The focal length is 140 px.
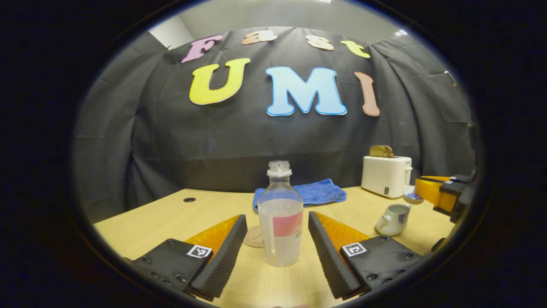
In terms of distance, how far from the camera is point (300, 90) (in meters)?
0.557

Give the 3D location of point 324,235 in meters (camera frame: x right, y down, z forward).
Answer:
(0.042, 0.074, 0.090)

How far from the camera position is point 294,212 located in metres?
0.157

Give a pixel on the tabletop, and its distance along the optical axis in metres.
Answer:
(179, 214), 0.360 metres

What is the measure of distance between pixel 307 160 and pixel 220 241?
0.544m

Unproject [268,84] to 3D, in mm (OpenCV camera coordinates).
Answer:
(-26, -397, 570)

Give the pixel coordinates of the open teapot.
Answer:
[393,219]

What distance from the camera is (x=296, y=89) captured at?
55.8 cm

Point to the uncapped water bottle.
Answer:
[280,218]

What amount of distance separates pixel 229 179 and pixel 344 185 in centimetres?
55.9

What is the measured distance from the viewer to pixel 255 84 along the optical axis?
0.573 meters

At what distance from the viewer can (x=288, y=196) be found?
164mm

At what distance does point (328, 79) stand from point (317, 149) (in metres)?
0.419

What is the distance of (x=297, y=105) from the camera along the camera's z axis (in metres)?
0.567

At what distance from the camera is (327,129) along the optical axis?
57.3 cm

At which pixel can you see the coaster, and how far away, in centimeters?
(253, 237), 27.3 centimeters

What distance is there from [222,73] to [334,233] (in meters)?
0.838

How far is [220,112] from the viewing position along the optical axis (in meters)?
0.585

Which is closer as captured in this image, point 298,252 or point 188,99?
point 298,252

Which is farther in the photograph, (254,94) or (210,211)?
(254,94)
